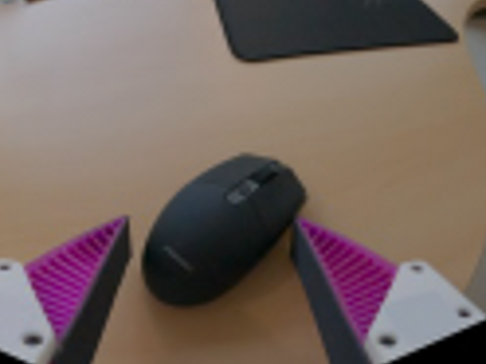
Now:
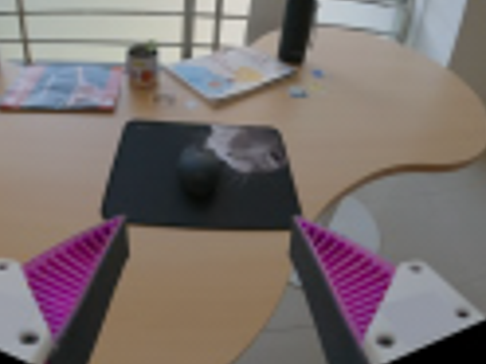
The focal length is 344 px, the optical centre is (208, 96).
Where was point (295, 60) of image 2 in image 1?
out of view
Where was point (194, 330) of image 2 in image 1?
[440, 165]
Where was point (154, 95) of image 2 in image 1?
out of view
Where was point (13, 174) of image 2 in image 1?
[74, 48]
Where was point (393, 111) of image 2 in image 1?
out of view
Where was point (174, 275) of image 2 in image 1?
[376, 103]
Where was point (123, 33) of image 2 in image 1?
out of view
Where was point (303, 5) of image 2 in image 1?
out of view
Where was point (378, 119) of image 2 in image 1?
out of view
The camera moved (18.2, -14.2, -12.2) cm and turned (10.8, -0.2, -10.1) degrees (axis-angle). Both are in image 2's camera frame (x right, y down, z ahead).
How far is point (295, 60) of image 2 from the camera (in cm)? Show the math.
In image 1: out of view, so can't triangulate
Depth ≈ 92.9 cm
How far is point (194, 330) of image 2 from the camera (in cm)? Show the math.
In image 1: (440, 165)
Lens distortion: too large to triangulate
Depth ≈ 32.2 cm
